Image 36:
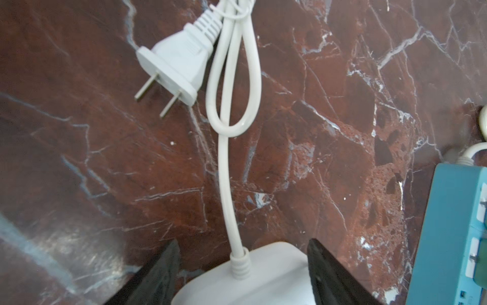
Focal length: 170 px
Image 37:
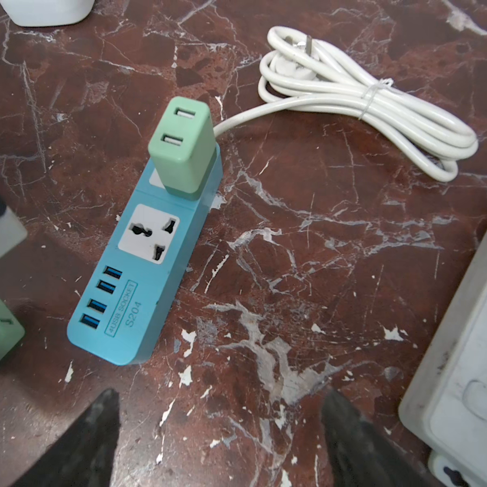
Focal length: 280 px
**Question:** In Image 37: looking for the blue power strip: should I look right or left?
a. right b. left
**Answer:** b

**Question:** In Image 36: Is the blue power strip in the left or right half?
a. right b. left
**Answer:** a

